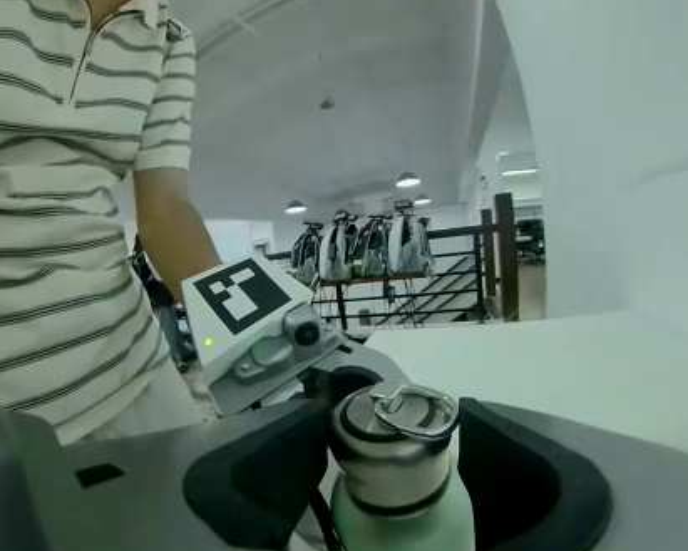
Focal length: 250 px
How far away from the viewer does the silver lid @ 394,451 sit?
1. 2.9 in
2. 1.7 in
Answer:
1
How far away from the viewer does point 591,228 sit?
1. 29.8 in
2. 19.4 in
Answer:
2
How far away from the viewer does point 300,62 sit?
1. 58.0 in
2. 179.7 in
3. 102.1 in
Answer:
3
